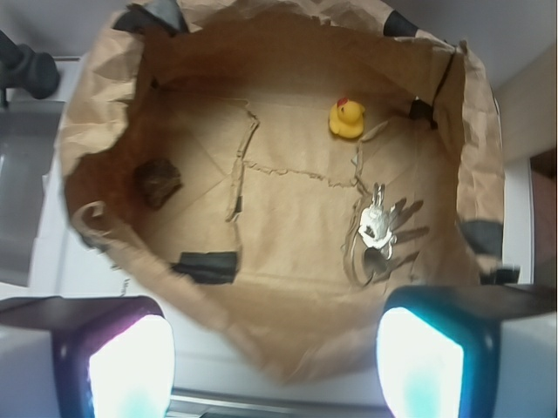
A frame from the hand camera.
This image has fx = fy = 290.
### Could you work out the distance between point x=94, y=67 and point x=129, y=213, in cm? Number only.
12.4

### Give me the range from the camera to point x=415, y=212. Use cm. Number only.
24.4

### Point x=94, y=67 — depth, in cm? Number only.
14.4

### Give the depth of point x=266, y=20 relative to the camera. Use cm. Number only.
18.7

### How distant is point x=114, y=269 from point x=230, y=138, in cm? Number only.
15.1

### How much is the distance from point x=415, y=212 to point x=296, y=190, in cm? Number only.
10.4

